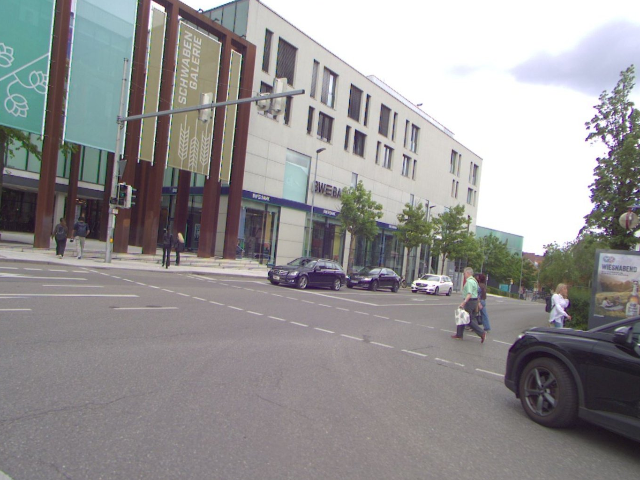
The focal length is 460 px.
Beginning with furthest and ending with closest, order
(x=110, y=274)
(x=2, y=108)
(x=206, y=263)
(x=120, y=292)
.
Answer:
(x=206, y=263) → (x=2, y=108) → (x=110, y=274) → (x=120, y=292)

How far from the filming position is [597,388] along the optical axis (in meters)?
4.64

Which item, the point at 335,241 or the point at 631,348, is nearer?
the point at 631,348

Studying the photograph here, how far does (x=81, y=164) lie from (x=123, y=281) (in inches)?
1115

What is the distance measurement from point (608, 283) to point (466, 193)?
53.6 m

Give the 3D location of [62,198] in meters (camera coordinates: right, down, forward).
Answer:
(-20.45, -3.18, 36.79)

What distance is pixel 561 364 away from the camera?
5104 mm

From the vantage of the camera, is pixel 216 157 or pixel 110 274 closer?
pixel 110 274

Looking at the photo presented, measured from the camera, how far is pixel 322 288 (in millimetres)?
23028

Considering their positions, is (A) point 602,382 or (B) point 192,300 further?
(B) point 192,300

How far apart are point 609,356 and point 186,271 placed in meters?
18.0

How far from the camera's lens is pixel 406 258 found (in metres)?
51.6

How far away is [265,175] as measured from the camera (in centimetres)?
3314

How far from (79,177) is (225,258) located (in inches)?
706

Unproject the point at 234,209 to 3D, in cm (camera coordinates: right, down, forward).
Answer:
(-519, -175, 2804)

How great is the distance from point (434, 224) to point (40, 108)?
40047 mm

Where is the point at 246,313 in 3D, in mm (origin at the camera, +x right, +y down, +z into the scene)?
(-1733, 1675, 10886)

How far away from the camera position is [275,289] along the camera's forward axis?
18.5m

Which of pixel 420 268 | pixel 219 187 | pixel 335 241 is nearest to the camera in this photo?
pixel 219 187

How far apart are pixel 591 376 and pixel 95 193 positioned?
4034cm

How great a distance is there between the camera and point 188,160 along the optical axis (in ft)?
83.6

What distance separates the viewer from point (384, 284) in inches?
1077

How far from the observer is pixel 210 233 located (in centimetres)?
2678
